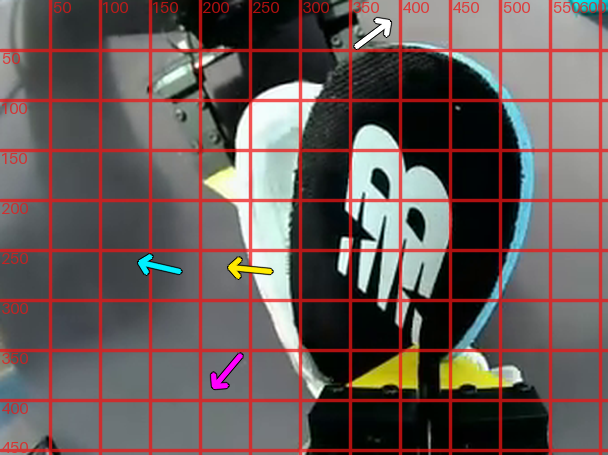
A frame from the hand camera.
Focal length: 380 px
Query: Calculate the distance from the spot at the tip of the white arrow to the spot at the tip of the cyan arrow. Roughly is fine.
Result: roughly 26 centimeters
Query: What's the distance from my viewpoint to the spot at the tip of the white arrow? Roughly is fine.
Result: roughly 25 centimeters
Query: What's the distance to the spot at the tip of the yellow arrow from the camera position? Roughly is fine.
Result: roughly 27 centimeters
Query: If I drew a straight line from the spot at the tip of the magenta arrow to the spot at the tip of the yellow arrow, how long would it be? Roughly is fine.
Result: roughly 10 centimeters
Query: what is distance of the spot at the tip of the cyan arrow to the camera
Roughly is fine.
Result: roughly 27 centimeters
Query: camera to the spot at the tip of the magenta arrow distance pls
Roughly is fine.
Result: roughly 27 centimeters
